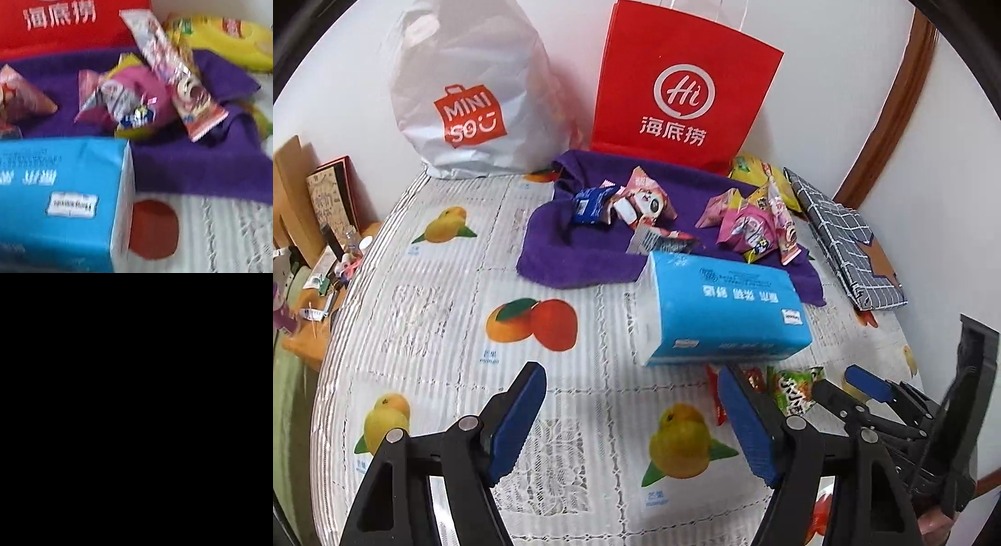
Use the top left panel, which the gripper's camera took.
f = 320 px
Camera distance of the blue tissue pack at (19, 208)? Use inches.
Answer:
6.6 inches
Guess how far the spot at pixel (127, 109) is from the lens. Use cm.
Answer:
26.9 centimeters
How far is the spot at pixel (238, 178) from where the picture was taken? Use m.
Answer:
0.232 meters
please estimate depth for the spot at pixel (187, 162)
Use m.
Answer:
0.230 meters
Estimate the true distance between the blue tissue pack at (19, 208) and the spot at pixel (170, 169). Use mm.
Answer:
114 millimeters
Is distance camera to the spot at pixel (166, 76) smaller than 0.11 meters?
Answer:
No
